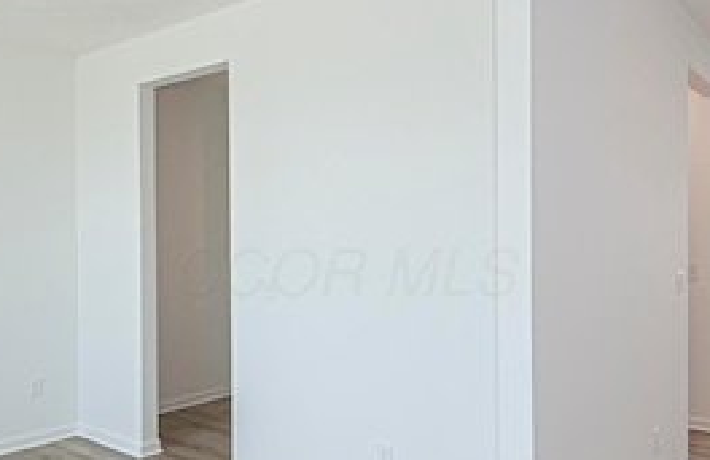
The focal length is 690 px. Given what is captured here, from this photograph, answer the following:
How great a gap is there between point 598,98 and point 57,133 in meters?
3.67

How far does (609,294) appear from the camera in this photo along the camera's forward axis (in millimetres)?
2759

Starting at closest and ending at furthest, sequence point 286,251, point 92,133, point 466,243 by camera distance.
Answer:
point 466,243
point 286,251
point 92,133

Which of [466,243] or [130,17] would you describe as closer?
[466,243]

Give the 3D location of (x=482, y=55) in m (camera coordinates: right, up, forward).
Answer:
(0.52, 0.70, 2.86)

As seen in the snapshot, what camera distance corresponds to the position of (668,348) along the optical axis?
11.6 ft

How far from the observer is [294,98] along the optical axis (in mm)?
3514

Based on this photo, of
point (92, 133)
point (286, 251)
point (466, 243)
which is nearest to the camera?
point (466, 243)

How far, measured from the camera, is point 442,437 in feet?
9.73

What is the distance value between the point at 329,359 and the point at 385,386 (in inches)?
14.1

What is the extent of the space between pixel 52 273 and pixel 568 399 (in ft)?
12.2

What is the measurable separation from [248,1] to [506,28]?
1.95 m

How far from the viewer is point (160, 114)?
552cm

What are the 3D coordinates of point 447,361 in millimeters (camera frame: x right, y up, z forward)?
(403, -581, 2965)

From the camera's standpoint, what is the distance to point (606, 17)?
2.78 m

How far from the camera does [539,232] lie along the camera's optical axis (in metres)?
2.17

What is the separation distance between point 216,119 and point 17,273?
7.06ft

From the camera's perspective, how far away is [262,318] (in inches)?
146

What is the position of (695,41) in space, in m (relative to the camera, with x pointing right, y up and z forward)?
(1.97, 1.07, 4.07)

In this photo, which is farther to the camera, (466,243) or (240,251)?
(240,251)

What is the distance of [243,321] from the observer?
3.79 metres

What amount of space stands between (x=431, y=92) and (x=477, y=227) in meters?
0.62
